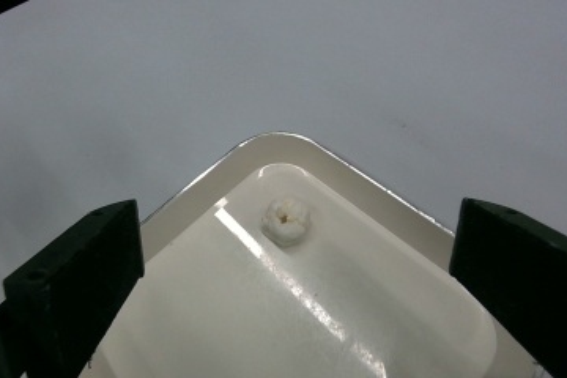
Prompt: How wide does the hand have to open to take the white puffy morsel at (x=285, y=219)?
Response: To fit around the white puffy morsel at (x=285, y=219), the fingers should spread 2.1 cm.

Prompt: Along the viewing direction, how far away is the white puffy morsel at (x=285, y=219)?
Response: Relative to the camera, the white puffy morsel at (x=285, y=219) sits at a depth of 15.9 cm.

